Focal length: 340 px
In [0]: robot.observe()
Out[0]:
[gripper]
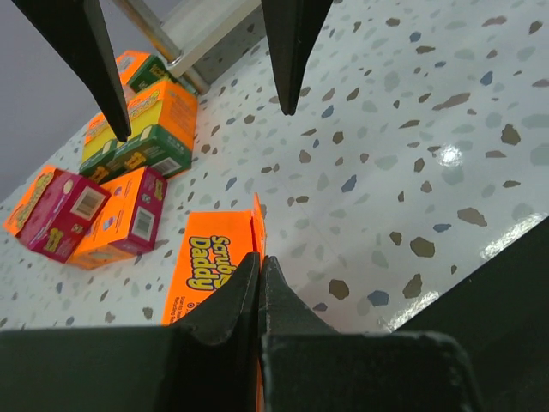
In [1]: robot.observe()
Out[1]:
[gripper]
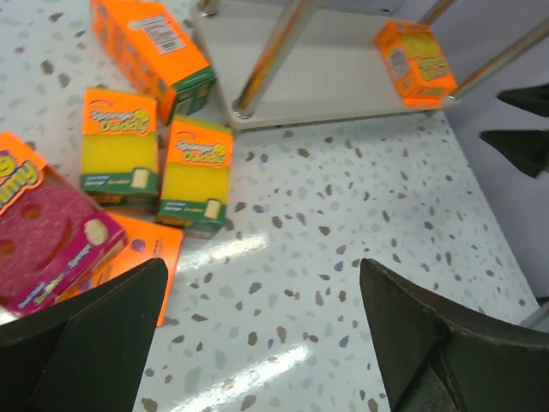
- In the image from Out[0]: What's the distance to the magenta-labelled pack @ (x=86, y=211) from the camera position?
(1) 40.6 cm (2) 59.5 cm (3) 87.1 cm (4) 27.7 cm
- (1) 40.6 cm
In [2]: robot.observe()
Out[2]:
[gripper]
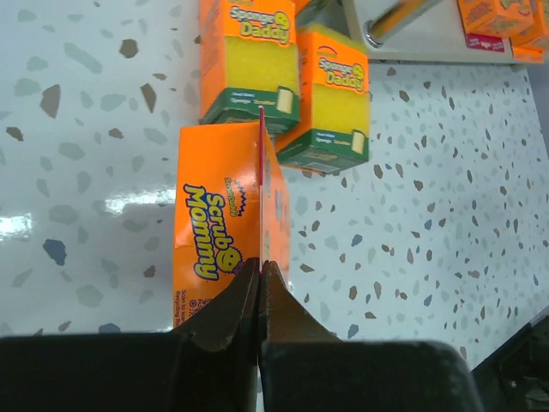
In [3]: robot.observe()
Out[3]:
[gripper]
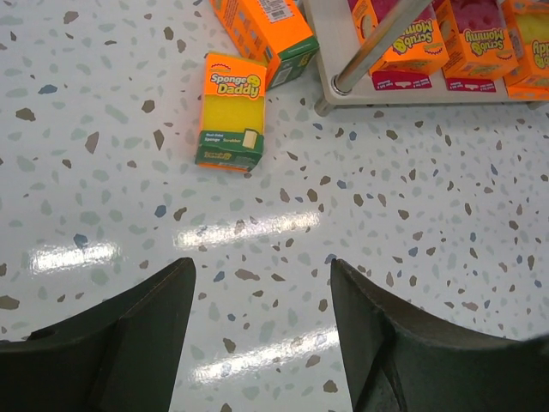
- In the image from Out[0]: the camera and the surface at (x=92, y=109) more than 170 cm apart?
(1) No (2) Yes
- (1) No
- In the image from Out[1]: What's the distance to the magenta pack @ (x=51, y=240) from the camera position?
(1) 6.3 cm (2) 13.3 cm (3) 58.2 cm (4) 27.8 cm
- (4) 27.8 cm
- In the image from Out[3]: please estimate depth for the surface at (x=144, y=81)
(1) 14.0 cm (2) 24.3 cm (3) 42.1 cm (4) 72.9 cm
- (3) 42.1 cm
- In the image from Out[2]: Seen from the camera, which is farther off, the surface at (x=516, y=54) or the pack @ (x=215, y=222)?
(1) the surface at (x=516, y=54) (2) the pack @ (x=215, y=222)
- (1) the surface at (x=516, y=54)
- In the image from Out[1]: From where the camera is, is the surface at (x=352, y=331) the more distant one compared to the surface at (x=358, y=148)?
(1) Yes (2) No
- (2) No
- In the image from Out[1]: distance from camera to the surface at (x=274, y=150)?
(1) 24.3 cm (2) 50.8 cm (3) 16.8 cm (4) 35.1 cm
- (2) 50.8 cm
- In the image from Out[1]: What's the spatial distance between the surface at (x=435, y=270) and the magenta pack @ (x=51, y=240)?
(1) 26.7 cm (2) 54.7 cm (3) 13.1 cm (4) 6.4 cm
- (2) 54.7 cm
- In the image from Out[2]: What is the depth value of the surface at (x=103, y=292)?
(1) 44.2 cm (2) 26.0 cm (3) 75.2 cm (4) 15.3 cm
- (2) 26.0 cm
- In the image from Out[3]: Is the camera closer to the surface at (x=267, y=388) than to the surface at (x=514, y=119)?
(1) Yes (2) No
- (1) Yes
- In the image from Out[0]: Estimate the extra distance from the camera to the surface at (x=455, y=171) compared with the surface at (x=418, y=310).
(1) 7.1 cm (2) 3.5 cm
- (2) 3.5 cm
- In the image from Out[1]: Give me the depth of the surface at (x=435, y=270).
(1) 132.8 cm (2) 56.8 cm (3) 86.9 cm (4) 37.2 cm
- (2) 56.8 cm
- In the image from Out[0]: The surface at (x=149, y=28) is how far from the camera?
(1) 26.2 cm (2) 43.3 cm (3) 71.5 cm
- (2) 43.3 cm
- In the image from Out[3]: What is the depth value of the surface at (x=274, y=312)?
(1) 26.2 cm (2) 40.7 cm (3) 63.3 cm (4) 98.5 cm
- (2) 40.7 cm
